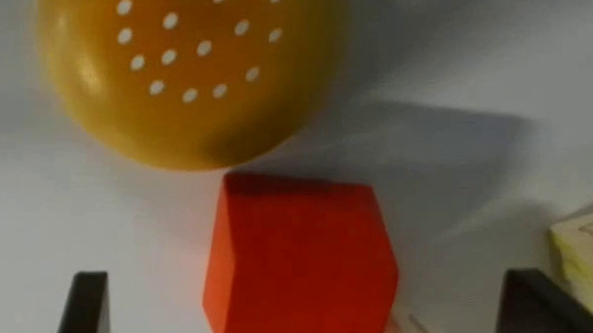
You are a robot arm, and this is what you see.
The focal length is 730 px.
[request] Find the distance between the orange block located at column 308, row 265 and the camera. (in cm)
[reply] 17.4 cm.
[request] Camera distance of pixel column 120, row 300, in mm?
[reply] 201 mm.
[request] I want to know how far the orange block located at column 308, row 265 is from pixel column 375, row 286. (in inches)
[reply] 0.7 in.
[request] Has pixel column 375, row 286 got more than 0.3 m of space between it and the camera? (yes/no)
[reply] No.
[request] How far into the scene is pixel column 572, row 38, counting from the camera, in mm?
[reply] 199 mm.
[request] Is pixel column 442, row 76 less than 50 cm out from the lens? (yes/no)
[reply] Yes.
